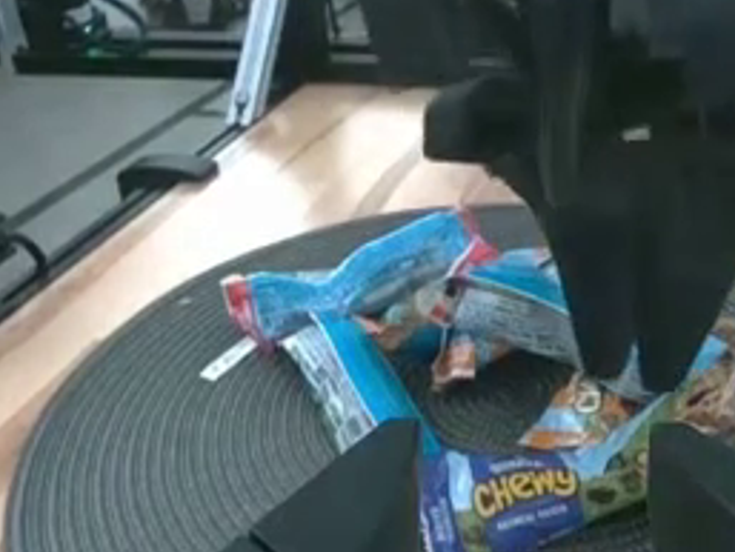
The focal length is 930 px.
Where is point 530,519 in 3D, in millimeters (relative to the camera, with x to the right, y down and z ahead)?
(51, 76, 284)

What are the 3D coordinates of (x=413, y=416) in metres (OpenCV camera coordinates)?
(0.018, 0.053, 0.350)

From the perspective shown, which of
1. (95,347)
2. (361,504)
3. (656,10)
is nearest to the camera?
(361,504)

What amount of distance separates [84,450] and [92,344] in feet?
0.314

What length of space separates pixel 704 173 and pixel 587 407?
0.403 feet

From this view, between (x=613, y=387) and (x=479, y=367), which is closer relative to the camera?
(x=613, y=387)

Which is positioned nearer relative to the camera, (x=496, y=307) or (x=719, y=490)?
(x=719, y=490)

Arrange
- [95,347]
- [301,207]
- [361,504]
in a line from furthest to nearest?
[301,207] → [95,347] → [361,504]

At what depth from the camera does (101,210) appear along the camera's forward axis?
1.970 feet

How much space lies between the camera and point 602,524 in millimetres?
297

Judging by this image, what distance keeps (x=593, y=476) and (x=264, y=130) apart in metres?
0.494

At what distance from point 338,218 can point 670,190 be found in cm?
33.2

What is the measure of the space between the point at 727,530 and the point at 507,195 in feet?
1.626

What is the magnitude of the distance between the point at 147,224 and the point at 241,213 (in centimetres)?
5.6

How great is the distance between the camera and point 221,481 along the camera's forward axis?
13.22 inches

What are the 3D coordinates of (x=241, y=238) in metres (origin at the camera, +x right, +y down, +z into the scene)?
(-0.071, -0.021, 0.547)

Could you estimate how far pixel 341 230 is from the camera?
21.24 inches

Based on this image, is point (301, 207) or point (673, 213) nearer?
point (673, 213)

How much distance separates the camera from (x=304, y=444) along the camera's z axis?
1.168 ft

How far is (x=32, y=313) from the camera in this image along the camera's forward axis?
0.482 m

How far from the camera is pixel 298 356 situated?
39.0 centimetres

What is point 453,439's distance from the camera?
13.75 inches

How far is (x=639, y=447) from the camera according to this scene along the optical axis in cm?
29.8
